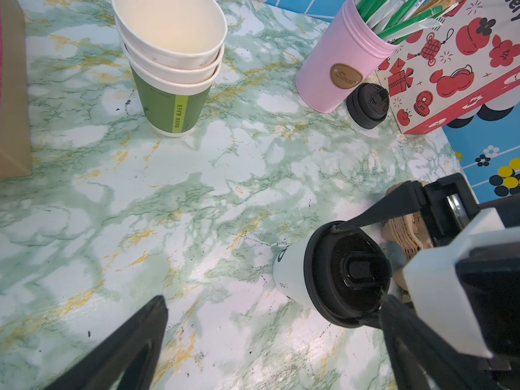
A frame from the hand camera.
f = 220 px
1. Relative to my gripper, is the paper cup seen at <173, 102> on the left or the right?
left
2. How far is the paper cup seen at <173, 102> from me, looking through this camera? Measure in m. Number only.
0.220
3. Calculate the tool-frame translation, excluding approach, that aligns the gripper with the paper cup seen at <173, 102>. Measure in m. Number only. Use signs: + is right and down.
[-0.096, -0.057]
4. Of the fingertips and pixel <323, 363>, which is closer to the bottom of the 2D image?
pixel <323, 363>
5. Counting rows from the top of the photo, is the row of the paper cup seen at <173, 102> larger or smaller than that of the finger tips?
smaller
